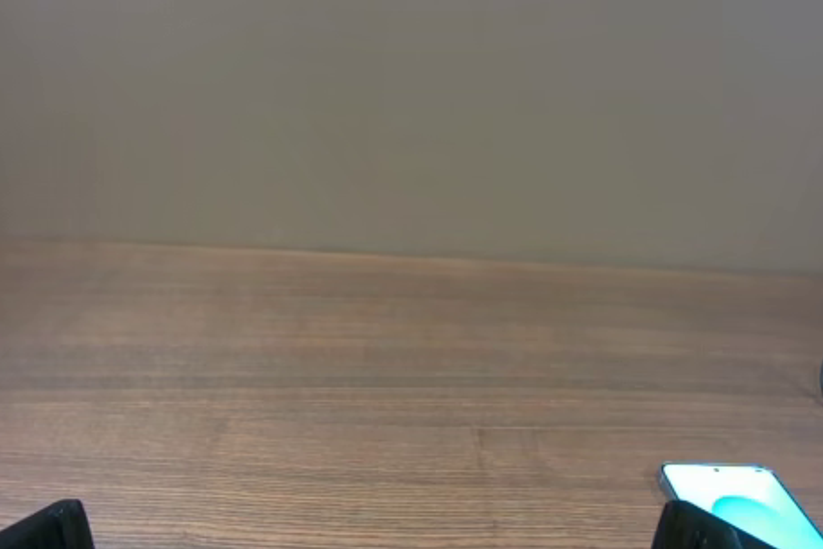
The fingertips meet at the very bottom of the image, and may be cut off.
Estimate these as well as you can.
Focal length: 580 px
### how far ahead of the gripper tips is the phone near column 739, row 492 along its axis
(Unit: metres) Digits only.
0.188

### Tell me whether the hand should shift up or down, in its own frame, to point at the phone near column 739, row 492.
down

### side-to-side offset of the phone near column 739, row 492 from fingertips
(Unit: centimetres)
21.0 to the right

